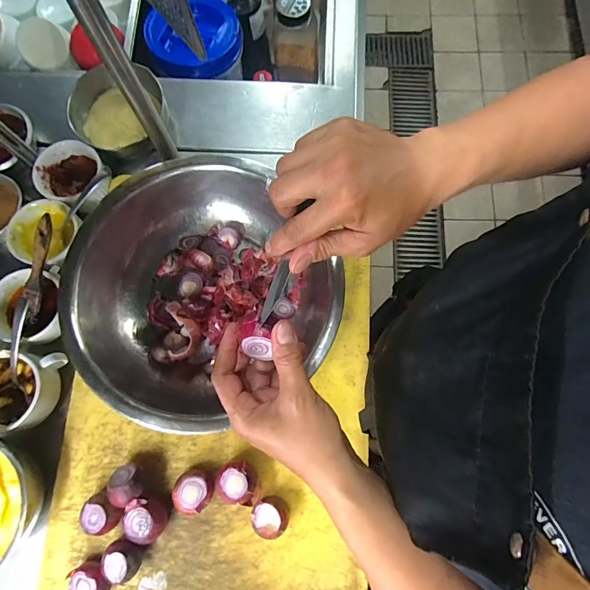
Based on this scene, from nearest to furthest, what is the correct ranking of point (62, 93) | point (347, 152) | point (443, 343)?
1. point (347, 152)
2. point (443, 343)
3. point (62, 93)

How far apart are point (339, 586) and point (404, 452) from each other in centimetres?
28.6

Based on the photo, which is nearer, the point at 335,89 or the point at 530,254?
the point at 530,254

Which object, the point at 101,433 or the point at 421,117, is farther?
the point at 421,117

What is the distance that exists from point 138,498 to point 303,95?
2.089ft

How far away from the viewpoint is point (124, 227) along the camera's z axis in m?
0.483

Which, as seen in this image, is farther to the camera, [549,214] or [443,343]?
[443,343]

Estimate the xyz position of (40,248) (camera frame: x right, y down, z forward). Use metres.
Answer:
(-0.334, -0.060, 0.484)

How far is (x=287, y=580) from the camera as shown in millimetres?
442

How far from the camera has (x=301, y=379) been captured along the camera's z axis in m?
0.281

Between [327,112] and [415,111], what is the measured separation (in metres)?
1.267

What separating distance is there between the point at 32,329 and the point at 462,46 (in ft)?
6.874

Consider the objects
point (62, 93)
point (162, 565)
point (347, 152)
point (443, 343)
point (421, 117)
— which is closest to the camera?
point (347, 152)

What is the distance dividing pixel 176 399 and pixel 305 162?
1.100 ft

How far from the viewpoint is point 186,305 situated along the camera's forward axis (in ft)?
1.618

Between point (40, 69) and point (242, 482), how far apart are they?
2.495 ft

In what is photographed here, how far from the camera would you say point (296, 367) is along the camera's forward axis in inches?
11.12

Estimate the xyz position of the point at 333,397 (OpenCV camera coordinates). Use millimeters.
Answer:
(52, 136, 490)

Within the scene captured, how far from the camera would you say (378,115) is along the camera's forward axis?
1.599m

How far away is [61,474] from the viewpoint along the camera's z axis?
48.1 centimetres

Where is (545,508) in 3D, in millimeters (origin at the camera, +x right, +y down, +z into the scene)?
(119, 102, 176)

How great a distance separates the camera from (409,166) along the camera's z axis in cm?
25.9

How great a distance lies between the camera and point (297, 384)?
0.279 m
